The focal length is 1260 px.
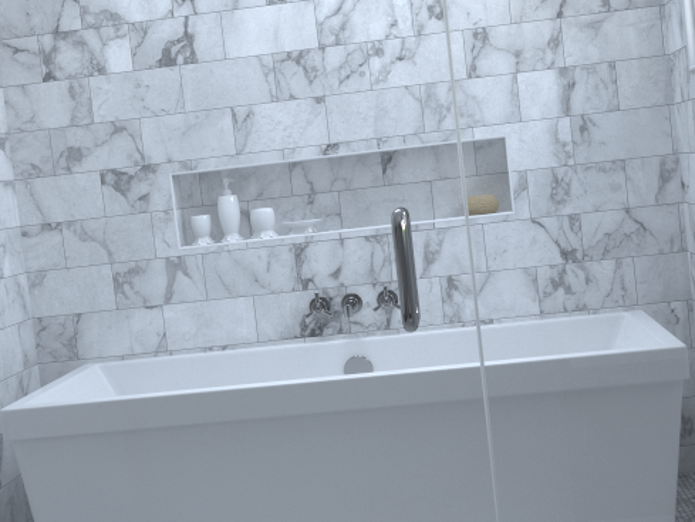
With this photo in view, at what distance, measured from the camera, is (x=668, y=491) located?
5.04m

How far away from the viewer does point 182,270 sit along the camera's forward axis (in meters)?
5.96

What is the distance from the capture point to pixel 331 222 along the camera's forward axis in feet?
20.0

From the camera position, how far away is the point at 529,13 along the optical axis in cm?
634

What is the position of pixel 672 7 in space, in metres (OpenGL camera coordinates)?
(1.60, 1.25, -6.25)

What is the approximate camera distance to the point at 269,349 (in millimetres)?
5768

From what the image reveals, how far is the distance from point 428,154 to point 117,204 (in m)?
1.54

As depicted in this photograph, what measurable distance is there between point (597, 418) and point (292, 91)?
7.39ft

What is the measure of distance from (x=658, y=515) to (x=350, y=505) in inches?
48.4

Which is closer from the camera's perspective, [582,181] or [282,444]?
[282,444]

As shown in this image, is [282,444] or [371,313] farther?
[371,313]

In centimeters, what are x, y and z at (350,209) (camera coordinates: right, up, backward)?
(1, 25, -610)

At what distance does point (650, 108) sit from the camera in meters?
6.22

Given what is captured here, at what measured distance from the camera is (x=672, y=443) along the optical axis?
509cm

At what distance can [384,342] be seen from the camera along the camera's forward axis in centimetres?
576

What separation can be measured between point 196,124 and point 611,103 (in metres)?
2.04

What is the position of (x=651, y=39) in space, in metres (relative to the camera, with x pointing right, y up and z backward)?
(1.52, 1.11, -6.32)

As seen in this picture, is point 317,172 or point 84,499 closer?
point 84,499

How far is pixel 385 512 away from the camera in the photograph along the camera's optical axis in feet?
16.0

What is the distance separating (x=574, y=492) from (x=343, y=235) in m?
1.70

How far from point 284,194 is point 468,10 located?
4.31ft
